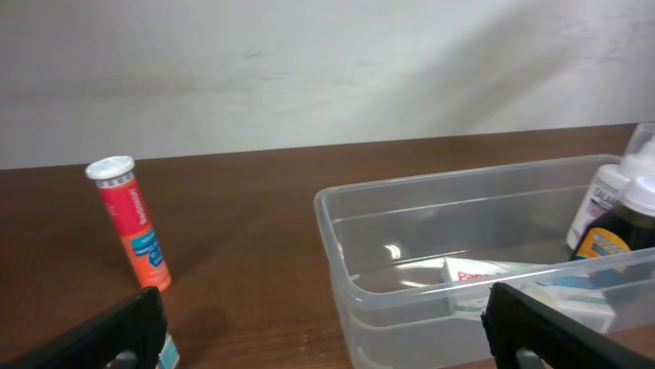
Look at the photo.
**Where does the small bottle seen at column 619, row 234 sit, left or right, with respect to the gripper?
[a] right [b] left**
a

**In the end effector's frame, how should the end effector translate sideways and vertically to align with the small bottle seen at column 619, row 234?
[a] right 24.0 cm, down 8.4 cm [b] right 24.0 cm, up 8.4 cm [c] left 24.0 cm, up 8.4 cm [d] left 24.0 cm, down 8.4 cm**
a

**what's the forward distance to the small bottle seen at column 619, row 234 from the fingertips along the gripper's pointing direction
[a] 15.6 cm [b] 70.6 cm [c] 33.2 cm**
a

